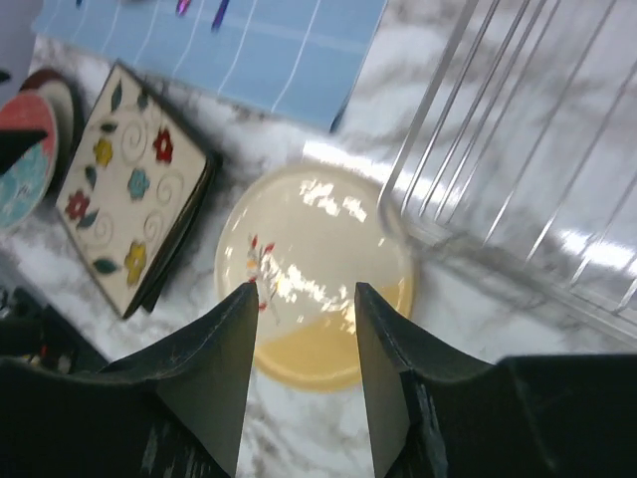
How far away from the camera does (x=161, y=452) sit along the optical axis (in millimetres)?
66

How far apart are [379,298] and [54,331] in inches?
25.37

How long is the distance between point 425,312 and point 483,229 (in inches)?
3.20

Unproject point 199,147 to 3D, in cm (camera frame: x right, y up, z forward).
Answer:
(-11.2, 8.6, 35.9)

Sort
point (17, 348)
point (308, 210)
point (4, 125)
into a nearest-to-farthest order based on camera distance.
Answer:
1. point (308, 210)
2. point (17, 348)
3. point (4, 125)

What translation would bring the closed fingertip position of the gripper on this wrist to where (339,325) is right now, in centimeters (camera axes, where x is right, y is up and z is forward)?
(2.3, -5.6, 20.3)

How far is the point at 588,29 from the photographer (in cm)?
27.1

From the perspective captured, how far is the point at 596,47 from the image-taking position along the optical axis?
0.269 meters

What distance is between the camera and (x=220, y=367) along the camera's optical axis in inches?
3.80

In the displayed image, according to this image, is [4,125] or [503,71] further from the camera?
[4,125]

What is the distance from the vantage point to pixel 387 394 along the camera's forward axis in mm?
81

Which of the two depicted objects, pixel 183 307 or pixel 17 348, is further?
pixel 17 348

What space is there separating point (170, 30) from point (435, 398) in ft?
1.828

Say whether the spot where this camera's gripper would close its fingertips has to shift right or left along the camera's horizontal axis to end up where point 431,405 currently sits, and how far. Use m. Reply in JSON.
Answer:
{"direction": "right", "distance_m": 0.020}

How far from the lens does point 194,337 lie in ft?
0.306

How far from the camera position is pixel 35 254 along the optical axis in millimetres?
640

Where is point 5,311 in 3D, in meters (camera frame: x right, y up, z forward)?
(-0.553, -0.123, 0.677)

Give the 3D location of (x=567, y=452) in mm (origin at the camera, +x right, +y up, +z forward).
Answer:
(19, -16, 29)

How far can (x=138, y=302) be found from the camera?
1.352 ft

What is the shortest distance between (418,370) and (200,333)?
55 mm

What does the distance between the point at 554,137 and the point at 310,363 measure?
27.5 cm

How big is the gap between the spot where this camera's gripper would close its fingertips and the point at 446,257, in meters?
0.198

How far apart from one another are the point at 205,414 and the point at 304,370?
295mm

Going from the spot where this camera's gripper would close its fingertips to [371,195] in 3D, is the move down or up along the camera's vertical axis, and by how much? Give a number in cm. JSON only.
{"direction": "up", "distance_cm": 6.0}

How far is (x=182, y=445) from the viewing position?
2.84 inches

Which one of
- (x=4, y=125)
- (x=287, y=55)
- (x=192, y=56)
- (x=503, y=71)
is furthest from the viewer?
(x=4, y=125)

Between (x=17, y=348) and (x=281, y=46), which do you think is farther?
(x=17, y=348)
